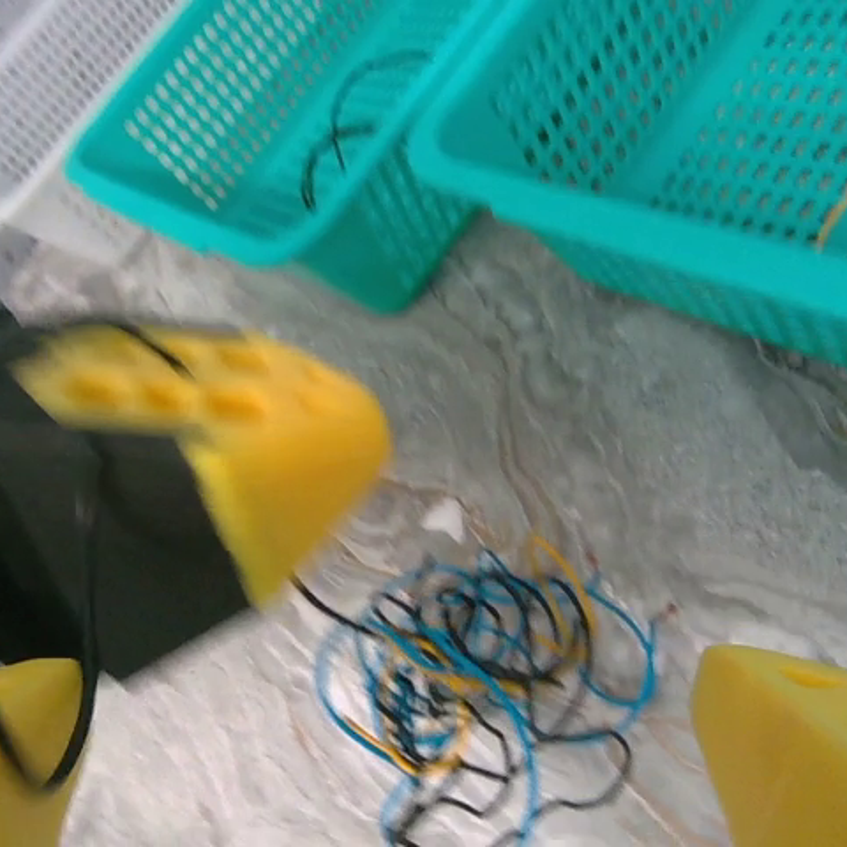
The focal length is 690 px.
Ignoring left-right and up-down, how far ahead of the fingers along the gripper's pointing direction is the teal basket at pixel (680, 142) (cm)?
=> 28.9 cm or so.
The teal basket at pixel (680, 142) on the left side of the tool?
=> no
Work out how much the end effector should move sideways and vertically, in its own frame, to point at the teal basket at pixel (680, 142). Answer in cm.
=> It's 14.5 cm right and 5.4 cm up in the gripper's frame.
